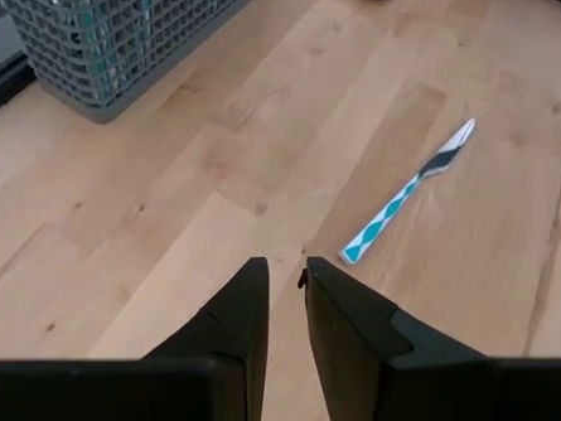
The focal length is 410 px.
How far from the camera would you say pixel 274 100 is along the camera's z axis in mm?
413

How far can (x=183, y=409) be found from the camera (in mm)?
35

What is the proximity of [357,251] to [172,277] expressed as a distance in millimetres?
153

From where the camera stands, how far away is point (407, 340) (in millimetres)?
64

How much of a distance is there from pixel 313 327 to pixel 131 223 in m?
0.26

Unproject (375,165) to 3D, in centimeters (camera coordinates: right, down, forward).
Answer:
(8.9, -4.3, 39.7)

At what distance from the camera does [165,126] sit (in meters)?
0.37

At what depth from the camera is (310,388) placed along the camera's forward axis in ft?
0.96

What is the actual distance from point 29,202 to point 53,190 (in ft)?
0.07

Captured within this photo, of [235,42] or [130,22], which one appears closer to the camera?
[130,22]

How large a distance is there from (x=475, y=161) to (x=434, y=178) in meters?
0.06

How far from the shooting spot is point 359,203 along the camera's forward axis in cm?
37.3

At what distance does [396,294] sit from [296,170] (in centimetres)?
13.6

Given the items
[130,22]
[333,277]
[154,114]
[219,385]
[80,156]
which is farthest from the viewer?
[154,114]

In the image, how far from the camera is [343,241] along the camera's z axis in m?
0.35

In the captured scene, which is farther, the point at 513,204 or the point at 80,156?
the point at 513,204

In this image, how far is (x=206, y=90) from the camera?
0.40m

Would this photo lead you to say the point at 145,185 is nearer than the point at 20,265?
No

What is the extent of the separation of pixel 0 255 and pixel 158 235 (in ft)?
0.39

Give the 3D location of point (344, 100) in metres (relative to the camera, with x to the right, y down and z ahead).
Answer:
(0.066, -0.115, 0.430)

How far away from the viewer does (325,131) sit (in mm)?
406

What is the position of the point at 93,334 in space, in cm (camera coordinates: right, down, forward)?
(-13.2, 8.8, 27.9)

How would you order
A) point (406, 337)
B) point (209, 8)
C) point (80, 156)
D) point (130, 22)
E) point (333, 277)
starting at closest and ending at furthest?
point (406, 337) → point (333, 277) → point (130, 22) → point (80, 156) → point (209, 8)
